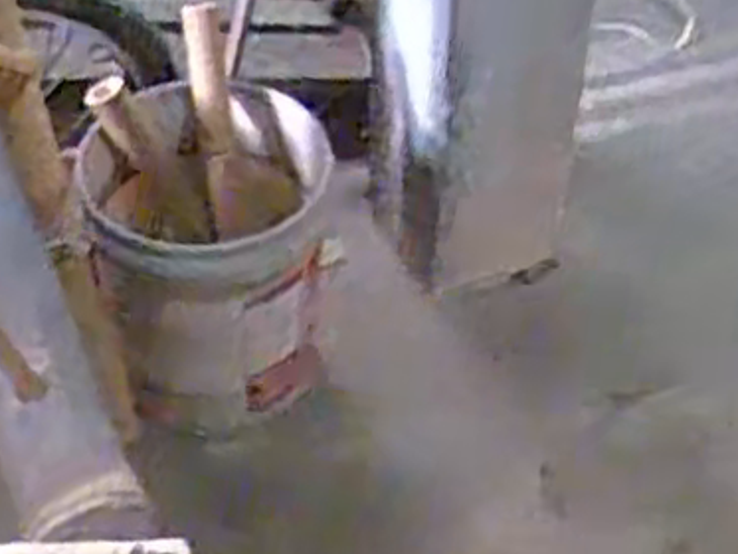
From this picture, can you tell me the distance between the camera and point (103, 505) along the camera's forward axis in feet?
1.98

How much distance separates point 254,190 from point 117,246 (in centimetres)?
26.8

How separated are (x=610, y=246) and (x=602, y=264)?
0.100ft

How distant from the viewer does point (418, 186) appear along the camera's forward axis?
1957mm

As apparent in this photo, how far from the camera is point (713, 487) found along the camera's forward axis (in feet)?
6.02

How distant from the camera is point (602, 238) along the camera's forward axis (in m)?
2.14

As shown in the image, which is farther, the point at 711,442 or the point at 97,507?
the point at 711,442

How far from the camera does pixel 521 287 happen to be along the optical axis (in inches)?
77.81

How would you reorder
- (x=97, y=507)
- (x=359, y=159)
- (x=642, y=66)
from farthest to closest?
(x=642, y=66)
(x=359, y=159)
(x=97, y=507)

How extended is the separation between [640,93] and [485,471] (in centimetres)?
74.1

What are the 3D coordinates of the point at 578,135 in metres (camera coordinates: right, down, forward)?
(0.323, -0.223, 2.100)

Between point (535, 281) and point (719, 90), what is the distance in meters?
0.54

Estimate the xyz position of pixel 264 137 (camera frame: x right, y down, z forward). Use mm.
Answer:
(-136, -180, 1682)

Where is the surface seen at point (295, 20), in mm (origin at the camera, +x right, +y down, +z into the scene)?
(-122, -422, 2149)

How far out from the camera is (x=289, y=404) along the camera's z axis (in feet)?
5.70

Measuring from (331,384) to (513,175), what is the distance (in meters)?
0.47

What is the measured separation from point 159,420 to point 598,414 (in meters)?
0.59

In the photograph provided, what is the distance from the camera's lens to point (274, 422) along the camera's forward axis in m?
1.74

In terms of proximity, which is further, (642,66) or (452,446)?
(642,66)

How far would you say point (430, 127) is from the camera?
1.78 metres

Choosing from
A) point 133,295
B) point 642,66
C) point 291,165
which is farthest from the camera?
point 642,66

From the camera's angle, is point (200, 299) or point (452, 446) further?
point (452, 446)

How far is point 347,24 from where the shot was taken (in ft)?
7.22
